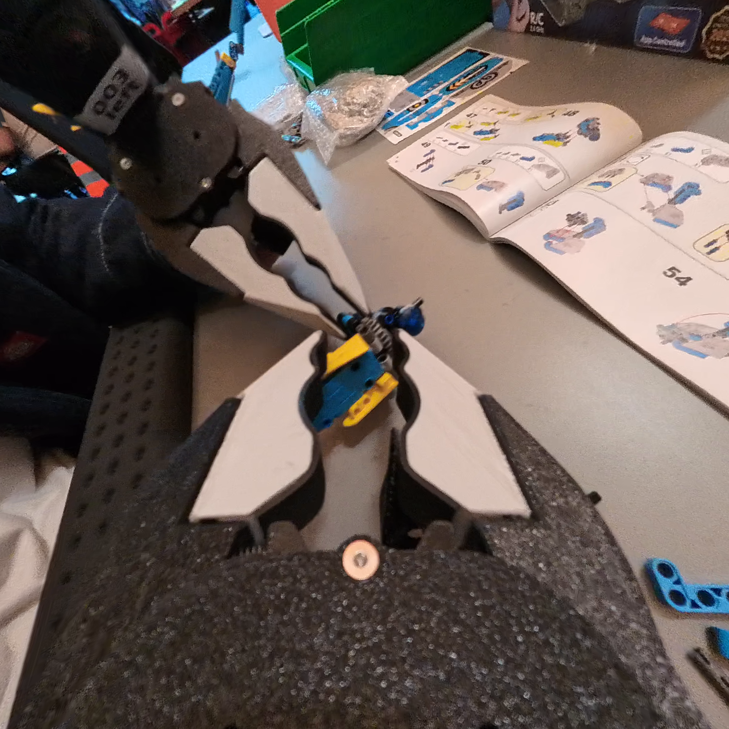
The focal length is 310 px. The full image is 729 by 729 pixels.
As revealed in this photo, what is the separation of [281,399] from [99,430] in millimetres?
255

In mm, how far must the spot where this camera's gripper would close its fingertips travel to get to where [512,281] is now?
123

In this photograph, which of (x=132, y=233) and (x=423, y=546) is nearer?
(x=423, y=546)

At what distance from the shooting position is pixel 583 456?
0.477 feet

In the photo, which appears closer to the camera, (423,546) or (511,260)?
(423,546)

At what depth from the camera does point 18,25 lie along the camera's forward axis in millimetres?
94

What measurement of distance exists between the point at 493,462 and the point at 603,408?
0.119m

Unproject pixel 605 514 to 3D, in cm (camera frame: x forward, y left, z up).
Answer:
(13.2, -10.4, -6.5)

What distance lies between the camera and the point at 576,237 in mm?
192

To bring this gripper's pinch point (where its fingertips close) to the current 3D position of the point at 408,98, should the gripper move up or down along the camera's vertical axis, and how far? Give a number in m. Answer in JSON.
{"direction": "up", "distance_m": 0.335}

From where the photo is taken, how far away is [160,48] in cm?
37.6

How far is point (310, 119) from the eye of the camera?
40.0 centimetres

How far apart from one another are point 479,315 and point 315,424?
0.128 meters

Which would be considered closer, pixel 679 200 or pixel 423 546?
pixel 423 546

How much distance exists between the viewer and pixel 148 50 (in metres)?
0.269

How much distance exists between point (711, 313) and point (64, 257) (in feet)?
1.652

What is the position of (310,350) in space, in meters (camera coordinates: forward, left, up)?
(0.115, 0.021, 0.005)

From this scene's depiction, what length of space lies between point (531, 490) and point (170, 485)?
80 mm

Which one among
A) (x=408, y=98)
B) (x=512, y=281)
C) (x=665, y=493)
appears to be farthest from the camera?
(x=408, y=98)

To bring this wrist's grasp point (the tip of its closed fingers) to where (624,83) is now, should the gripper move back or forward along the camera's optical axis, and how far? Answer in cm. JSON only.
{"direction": "forward", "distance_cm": 11.3}

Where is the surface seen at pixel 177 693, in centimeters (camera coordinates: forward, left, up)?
(3.8, 2.4, -4.1)

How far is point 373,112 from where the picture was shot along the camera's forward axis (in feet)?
1.164

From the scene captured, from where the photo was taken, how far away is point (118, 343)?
314mm

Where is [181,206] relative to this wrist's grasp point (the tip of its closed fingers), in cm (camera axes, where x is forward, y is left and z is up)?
(1.4, 9.9, 7.1)

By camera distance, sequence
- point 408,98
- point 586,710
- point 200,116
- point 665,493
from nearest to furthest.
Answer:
point 586,710 < point 665,493 < point 200,116 < point 408,98

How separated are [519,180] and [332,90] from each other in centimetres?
30.0

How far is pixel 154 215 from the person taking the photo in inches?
6.56
